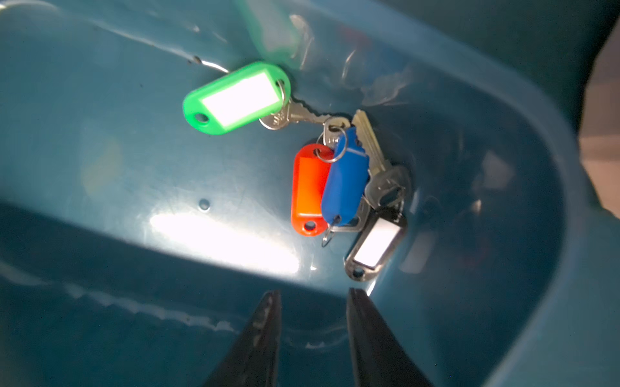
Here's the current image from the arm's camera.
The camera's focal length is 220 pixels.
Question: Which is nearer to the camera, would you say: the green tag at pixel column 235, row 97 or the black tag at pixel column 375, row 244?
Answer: The green tag

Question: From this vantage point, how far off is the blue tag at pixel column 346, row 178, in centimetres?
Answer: 10.8 centimetres

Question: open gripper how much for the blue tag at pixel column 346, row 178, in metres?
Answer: 0.021 metres

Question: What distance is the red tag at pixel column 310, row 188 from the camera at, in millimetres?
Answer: 112 millimetres

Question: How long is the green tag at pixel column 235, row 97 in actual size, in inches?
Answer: 1.9 inches

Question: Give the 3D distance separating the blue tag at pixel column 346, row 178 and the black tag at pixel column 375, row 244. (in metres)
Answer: 0.042 metres

